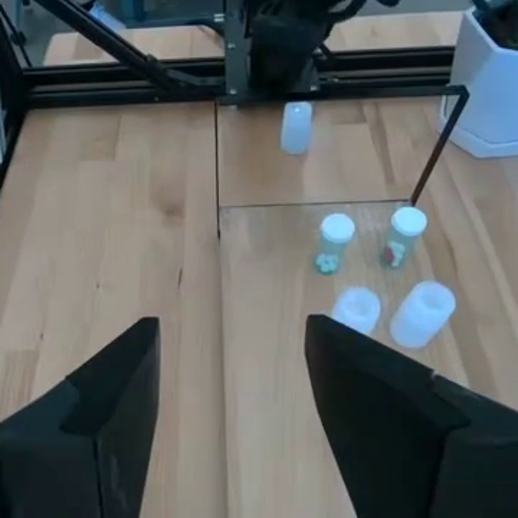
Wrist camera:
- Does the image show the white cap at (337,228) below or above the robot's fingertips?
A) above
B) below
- A) above
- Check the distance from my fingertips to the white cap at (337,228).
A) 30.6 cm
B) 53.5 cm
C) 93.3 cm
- A) 30.6 cm
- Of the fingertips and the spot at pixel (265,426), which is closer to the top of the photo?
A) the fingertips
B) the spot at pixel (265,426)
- A) the fingertips
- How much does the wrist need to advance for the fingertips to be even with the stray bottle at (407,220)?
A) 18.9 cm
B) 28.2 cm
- B) 28.2 cm
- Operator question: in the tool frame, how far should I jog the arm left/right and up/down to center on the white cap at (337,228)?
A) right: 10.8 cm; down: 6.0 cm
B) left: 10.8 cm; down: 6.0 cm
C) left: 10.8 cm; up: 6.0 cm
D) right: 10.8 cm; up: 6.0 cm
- A) right: 10.8 cm; down: 6.0 cm
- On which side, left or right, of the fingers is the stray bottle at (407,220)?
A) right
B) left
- A) right
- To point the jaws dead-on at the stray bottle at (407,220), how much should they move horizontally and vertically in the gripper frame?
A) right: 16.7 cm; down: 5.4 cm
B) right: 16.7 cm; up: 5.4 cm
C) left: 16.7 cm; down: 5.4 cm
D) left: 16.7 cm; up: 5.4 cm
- A) right: 16.7 cm; down: 5.4 cm
